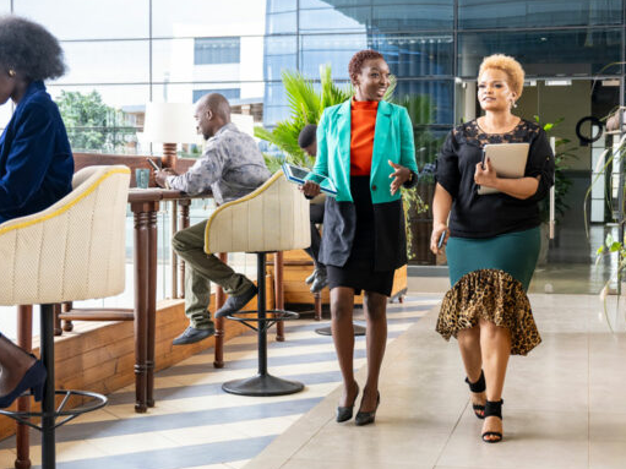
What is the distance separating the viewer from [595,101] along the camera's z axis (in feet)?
33.4

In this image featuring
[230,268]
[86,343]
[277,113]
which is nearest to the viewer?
[86,343]

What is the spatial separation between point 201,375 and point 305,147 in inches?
76.9

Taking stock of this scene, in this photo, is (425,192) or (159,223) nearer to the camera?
(159,223)

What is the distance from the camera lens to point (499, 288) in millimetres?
3572

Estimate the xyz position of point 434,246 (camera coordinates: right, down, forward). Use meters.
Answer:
(0.48, 0.05, 3.71)

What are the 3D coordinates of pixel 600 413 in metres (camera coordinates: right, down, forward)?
(1.22, 0.76, 4.00)

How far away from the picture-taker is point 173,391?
4.52 metres

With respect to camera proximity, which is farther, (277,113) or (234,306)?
(277,113)

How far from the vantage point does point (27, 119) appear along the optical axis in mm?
2657

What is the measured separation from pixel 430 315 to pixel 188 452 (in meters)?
4.00

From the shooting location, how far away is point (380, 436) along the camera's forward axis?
11.7 ft

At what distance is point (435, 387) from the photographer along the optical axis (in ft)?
14.7

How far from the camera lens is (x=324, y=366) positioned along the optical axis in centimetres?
516

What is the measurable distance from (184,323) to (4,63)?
2800 millimetres

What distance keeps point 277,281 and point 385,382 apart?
4.78ft

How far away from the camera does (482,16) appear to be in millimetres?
10678

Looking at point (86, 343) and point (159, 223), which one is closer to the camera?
point (86, 343)

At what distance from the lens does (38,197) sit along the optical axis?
8.98ft

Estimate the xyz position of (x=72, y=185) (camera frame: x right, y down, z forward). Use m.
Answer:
(-0.79, -0.16, 3.02)

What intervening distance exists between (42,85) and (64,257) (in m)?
0.58

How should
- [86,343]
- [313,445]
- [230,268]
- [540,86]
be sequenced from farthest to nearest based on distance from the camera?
[540,86]
[230,268]
[86,343]
[313,445]

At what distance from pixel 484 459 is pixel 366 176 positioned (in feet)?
3.89
